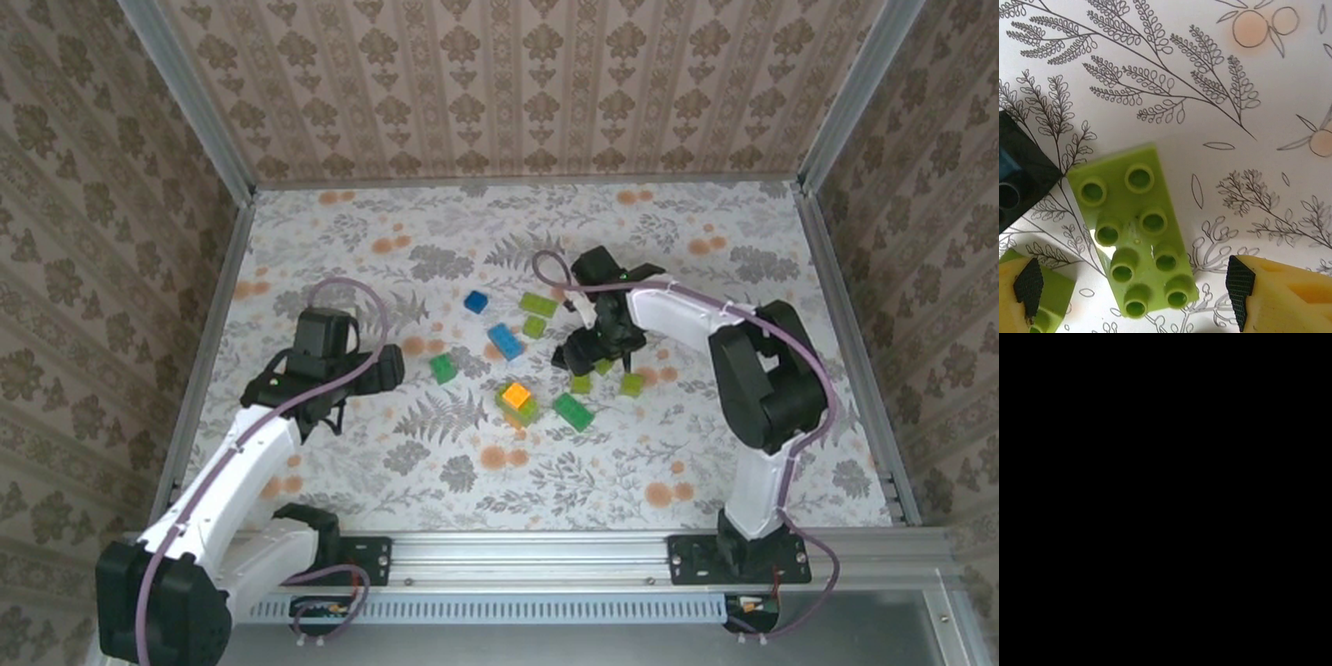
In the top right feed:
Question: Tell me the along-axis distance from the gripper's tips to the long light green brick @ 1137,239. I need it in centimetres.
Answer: It's 0.7cm.

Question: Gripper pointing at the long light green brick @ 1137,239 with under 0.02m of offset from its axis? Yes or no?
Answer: yes

